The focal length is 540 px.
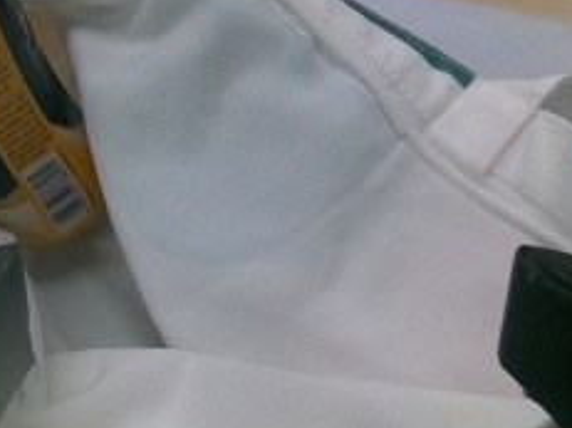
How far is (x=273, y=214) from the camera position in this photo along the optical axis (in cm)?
18.2

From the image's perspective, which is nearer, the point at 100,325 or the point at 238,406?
the point at 238,406

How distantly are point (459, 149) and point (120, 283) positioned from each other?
0.469 ft

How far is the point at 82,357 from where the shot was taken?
0.159 m

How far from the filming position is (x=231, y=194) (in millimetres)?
182

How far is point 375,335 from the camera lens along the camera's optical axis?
171 mm

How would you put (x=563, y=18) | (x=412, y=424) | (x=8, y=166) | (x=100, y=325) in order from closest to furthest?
(x=412, y=424) < (x=8, y=166) < (x=100, y=325) < (x=563, y=18)

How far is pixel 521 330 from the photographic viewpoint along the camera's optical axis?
0.087 m

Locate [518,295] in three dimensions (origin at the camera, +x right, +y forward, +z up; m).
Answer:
(0.035, 0.087, -0.013)

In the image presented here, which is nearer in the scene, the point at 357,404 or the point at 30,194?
the point at 357,404

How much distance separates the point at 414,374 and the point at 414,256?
0.039 meters

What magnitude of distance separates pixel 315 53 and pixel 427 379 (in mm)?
113

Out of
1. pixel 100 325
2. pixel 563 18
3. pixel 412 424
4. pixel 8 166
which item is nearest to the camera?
pixel 412 424

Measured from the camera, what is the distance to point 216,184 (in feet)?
0.598

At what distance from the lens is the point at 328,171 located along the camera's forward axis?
18.5 cm

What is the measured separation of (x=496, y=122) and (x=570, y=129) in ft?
0.069

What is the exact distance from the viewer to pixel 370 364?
0.545 ft

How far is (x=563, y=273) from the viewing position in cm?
8.0

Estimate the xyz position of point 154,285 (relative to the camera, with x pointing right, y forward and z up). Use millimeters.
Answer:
(-45, 178, -24)

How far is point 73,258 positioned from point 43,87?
88 millimetres

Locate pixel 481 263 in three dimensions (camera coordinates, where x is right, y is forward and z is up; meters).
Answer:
(0.060, 0.178, -0.016)

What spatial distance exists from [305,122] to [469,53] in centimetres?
17.0

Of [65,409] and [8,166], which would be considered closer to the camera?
[65,409]
